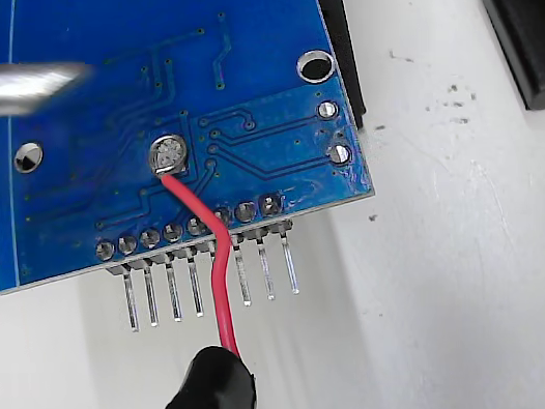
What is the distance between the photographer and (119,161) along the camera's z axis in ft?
0.521

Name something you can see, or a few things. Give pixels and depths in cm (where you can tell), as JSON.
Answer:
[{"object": "circuit board", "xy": [78, 27], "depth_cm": 17.7}, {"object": "red wire", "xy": [217, 264]}, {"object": "ring terminal", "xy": [167, 155]}]

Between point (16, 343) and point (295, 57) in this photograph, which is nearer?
point (295, 57)

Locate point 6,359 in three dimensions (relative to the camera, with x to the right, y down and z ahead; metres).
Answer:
(-0.094, 0.054, 0.229)

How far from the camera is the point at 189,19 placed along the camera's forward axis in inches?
6.67

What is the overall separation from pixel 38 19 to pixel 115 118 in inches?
1.82

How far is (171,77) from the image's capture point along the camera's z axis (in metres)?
0.164

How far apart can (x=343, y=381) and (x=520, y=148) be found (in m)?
0.093

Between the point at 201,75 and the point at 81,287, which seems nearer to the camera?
the point at 201,75

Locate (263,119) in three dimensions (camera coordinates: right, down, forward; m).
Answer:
(-0.002, -0.018, 0.155)

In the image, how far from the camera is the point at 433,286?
208 mm

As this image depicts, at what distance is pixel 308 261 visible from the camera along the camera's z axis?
21.9 cm

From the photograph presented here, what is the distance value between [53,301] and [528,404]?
0.518ft

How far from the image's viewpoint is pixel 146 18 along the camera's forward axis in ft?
0.566

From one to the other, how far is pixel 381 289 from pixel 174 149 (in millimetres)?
85

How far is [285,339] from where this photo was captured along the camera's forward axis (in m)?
0.212

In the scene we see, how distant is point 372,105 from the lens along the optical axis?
0.771ft

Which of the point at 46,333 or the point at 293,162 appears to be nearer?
the point at 293,162
